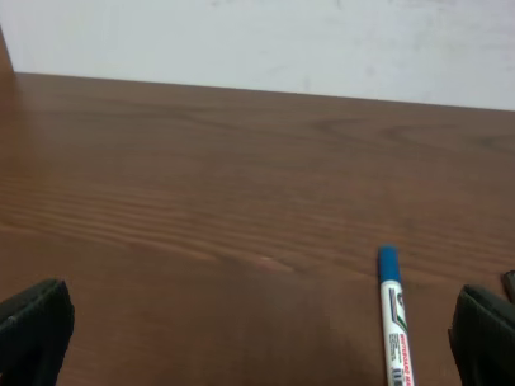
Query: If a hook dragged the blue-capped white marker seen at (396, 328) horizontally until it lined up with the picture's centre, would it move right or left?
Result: left
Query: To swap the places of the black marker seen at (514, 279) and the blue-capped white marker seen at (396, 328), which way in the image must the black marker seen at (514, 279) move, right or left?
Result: left
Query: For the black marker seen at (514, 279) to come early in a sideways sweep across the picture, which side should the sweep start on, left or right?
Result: right
